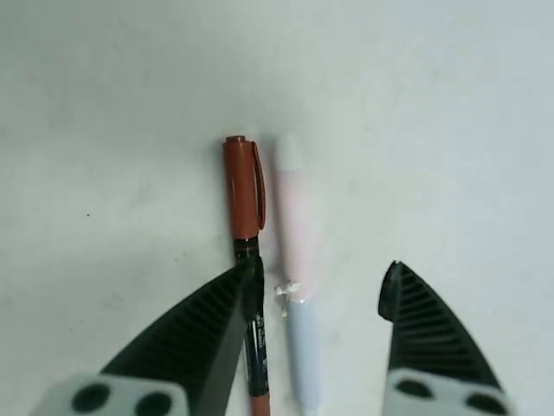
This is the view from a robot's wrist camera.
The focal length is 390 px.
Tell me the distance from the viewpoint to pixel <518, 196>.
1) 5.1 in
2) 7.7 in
2

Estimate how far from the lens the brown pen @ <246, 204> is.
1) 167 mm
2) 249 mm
1

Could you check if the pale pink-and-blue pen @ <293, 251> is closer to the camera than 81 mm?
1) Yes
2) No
2

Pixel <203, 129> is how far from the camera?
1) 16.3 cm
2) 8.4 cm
1

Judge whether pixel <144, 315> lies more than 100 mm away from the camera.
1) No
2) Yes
2

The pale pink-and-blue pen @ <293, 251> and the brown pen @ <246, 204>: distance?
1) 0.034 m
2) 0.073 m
1

